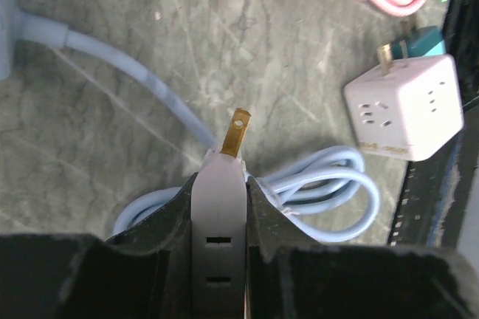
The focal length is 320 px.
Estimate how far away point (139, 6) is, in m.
0.166
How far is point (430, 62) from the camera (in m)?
0.213
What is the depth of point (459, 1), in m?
0.307
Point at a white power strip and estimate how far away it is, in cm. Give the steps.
Pixel: (402, 97)
Edges: (348, 107), (461, 107)
Apparent span = 461 - 348 = 113 px
Real span ≈ 7.7 cm
Distance = focal length * real span / apparent span = 320 * 7.7 / 113 = 21.8 cm
